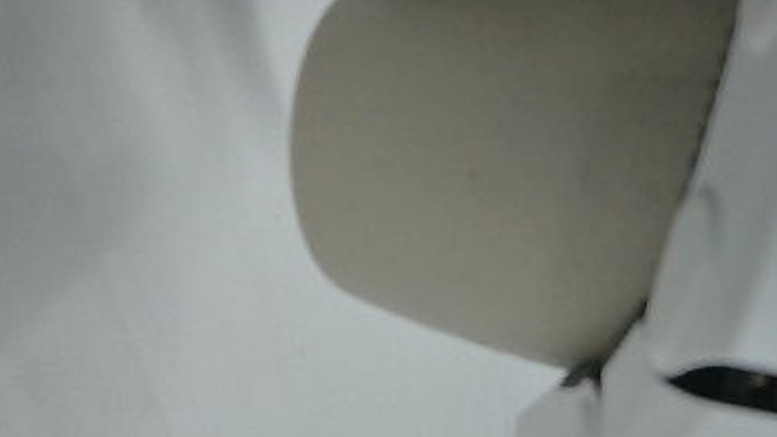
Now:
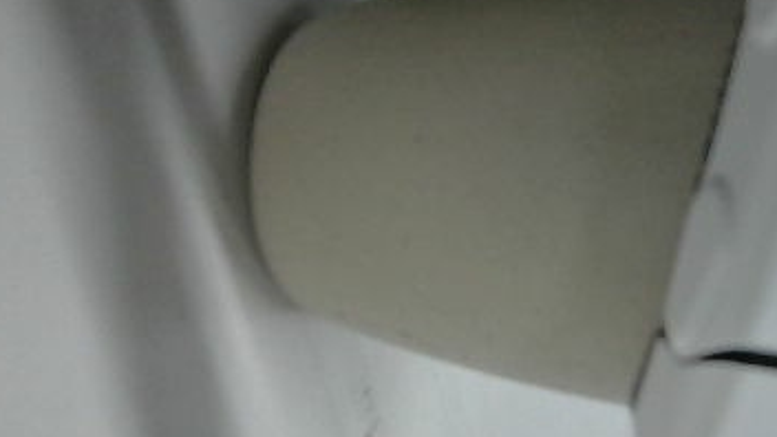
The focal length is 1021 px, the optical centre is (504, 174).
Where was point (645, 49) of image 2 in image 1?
moved
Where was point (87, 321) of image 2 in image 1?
out of view
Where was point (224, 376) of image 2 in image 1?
out of view
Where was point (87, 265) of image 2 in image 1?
out of view
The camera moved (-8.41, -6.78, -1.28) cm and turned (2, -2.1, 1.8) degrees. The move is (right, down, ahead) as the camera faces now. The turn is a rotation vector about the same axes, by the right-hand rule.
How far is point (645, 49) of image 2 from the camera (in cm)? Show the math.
In image 1: it moved, so can't triangulate
Depth by eye ≈ 12.0 cm
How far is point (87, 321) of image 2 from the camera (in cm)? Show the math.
In image 1: out of view, so can't triangulate
Depth by eye ≈ 13.2 cm
